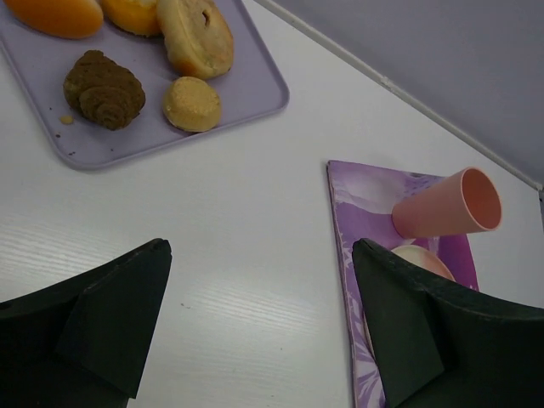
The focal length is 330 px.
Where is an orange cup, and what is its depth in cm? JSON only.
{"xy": [446, 204], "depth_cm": 42.4}
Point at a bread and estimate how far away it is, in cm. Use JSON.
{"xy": [104, 89], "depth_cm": 30.2}
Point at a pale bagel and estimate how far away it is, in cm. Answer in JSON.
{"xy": [195, 38], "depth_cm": 36.2}
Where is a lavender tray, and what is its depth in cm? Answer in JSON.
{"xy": [252, 85], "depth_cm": 45.4}
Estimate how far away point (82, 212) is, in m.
0.32
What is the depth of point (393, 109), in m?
0.60
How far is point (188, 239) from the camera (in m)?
0.36
